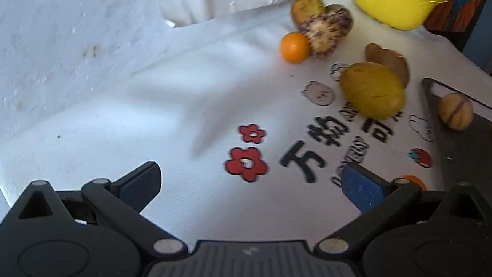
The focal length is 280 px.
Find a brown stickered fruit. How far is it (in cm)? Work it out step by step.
Location: (323, 31)
Edge pixels: (314, 17), (332, 51)
Apparent size = √((332 − 314)² + (51 − 17)²) = 38 px
True size ≈ 4.4 cm
Distance from the camera = focal length × true size ÷ apparent size = 280 × 4.4 ÷ 38 = 32.4 cm
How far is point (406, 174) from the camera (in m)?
0.221
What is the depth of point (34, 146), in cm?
15.8
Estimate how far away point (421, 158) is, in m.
0.241
